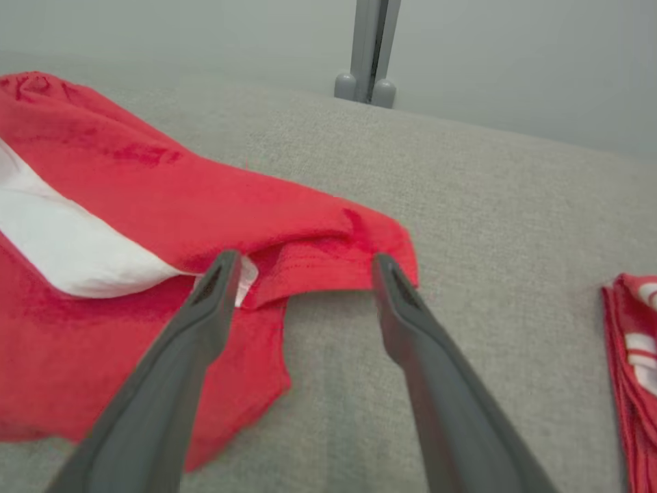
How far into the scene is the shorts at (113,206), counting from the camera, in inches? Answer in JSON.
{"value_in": 6.7}

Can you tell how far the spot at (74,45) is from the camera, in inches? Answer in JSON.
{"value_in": 28.3}

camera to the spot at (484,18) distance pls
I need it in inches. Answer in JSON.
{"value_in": 18.3}

